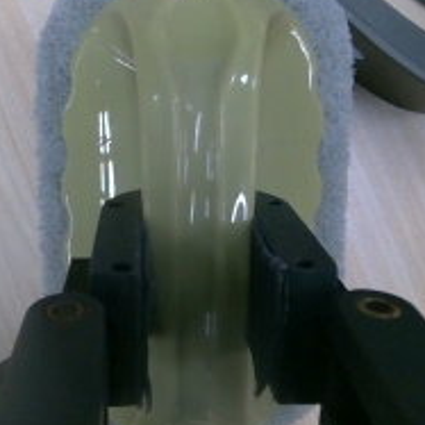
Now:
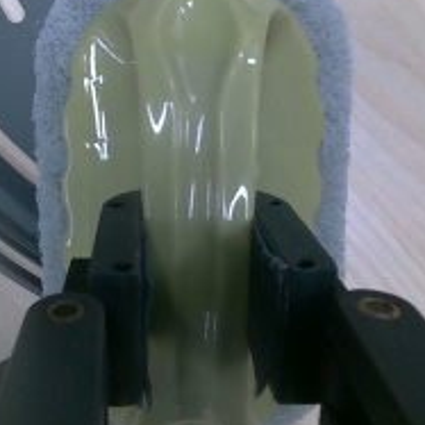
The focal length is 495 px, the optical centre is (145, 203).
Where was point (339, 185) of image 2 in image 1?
moved
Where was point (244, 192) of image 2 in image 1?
moved
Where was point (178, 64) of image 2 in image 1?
moved
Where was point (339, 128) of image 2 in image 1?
moved
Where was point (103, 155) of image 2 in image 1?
moved
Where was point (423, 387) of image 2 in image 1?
on the gripper
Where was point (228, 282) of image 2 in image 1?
moved
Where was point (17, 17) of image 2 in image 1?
out of view
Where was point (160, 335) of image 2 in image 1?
moved
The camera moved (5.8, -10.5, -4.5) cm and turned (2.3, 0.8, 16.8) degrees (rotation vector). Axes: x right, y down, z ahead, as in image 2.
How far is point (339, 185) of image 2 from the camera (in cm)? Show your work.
In image 1: it moved, so can't triangulate
Depth ≈ 12.1 cm
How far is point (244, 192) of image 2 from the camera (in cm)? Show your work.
In image 1: it moved, so can't triangulate
Depth ≈ 9.1 cm
